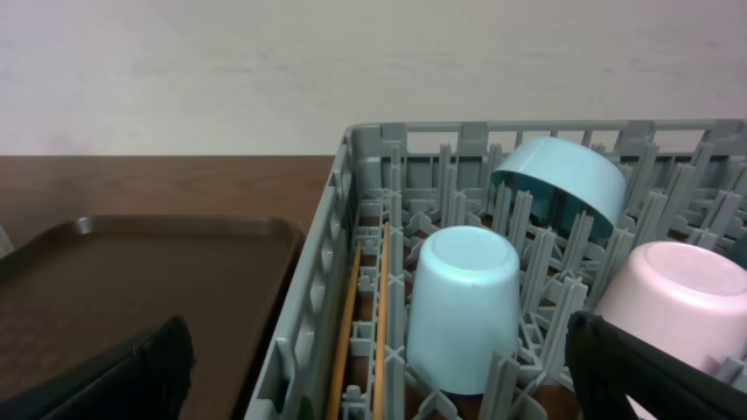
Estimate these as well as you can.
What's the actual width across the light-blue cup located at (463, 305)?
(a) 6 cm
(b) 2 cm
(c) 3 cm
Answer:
a
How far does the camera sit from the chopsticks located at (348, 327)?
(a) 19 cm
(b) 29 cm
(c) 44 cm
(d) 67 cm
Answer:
b
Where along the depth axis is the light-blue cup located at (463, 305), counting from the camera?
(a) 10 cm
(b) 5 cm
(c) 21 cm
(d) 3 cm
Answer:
c
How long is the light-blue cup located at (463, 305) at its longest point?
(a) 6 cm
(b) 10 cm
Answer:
b
